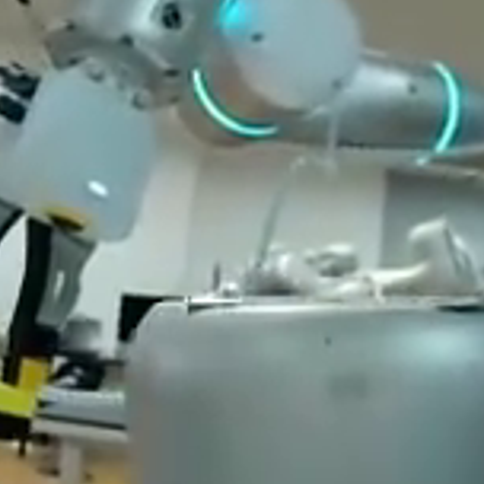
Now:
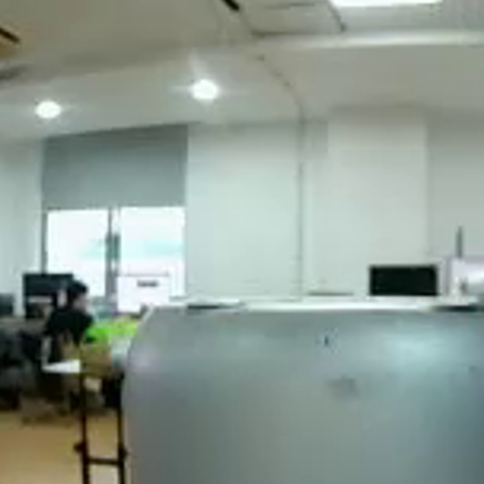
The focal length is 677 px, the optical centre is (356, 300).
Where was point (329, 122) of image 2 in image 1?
hidden
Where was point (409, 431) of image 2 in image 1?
moved
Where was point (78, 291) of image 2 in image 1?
out of view
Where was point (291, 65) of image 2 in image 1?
hidden
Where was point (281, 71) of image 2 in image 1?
hidden
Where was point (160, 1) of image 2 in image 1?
out of view
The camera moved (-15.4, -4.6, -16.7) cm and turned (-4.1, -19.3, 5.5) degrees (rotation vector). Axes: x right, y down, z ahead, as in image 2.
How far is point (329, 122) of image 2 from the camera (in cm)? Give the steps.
Same point in image 1: hidden, so can't triangulate
Depth ≈ 500.6 cm
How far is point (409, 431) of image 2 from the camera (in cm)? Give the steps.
Same point in image 1: it moved, so can't triangulate
Depth ≈ 6.7 cm
